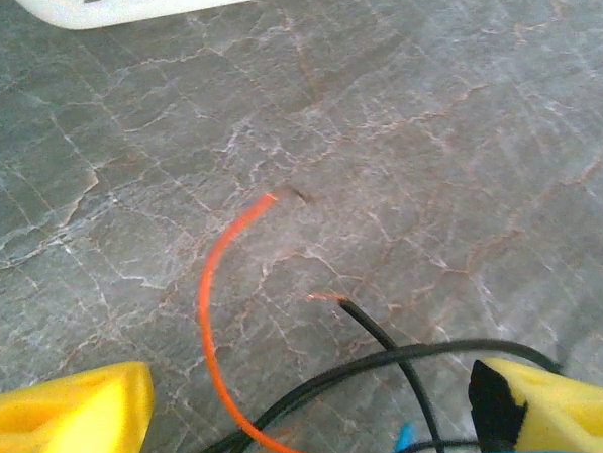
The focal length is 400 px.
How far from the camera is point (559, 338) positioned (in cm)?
14.5

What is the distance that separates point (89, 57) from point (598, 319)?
8.10 inches

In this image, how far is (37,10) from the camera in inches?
4.31

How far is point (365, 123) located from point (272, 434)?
0.355 ft

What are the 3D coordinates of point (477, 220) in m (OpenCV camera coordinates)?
(0.066, -0.002, 0.149)

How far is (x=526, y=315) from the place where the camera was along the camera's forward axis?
0.144 m

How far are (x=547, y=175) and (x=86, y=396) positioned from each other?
177 millimetres

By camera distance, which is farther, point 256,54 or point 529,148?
point 529,148

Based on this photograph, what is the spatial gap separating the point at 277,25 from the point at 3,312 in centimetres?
12.7

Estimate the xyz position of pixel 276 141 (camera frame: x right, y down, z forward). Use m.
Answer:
(-0.009, -0.029, 0.136)

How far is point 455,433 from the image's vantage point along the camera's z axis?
0.414ft

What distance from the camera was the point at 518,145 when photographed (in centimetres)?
16.4

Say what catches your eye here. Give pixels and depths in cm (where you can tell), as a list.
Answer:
- grey worktop [437, 120]: 15.6 cm
- orange cable [205, 305]
- black cable [388, 355]

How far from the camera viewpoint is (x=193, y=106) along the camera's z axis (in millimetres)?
131

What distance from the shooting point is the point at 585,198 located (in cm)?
16.6

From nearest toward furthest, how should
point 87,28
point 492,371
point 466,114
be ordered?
1. point 492,371
2. point 87,28
3. point 466,114

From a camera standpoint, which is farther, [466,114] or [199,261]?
[466,114]

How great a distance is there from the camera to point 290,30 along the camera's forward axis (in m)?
0.149
